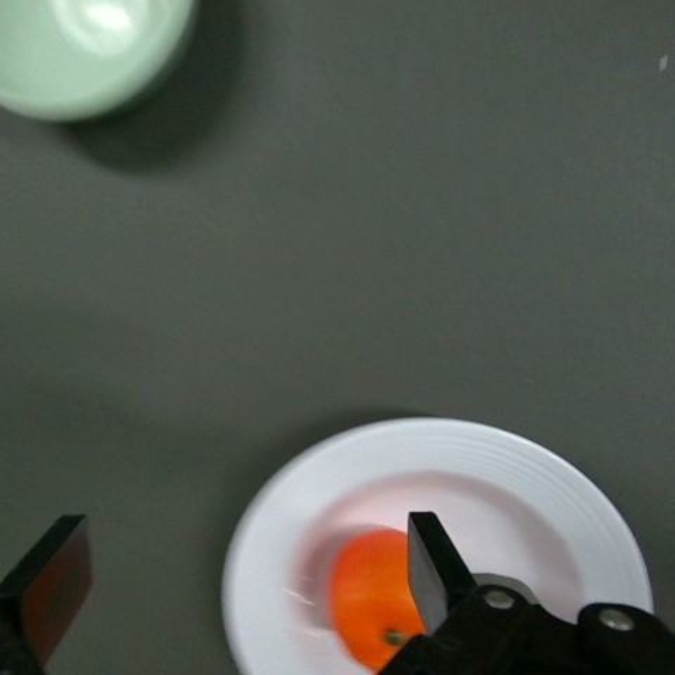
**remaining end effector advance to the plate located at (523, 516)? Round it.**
About 12 cm

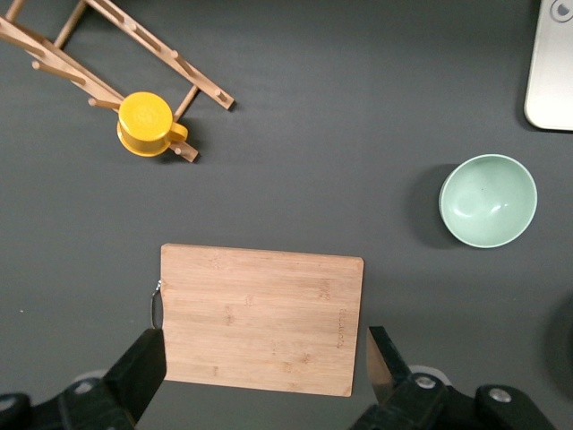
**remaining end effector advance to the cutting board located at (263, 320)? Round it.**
About 40 cm

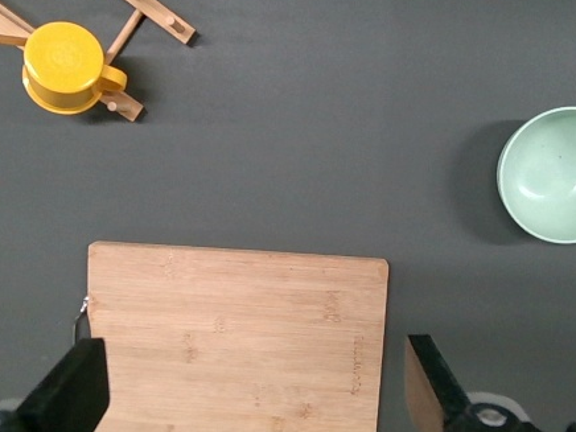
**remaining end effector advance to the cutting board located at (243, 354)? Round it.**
About 39 cm

